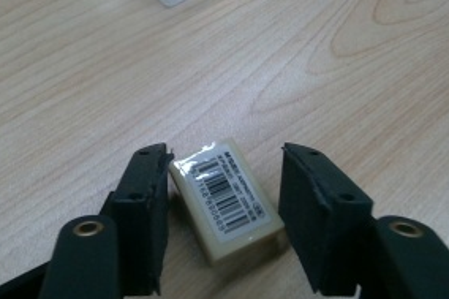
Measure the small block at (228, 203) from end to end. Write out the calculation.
Real size ≈ 3.1 cm
Opposite edges: (204, 146), (248, 248)
Size in pixels = √((248 − 204)² + (248 − 146)²) = 111 px
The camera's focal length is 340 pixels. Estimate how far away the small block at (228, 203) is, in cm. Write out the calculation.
Distance = focal length × real size / size in pixels = 340 × 3.1 / 111 = 9.5 cm
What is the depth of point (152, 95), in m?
0.132
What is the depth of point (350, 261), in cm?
7.0
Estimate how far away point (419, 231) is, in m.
0.063
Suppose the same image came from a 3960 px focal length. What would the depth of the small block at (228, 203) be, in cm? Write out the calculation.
Distance = focal length × real size / size in pixels = 3960 × 3.1 / 111 = 110.6 cm
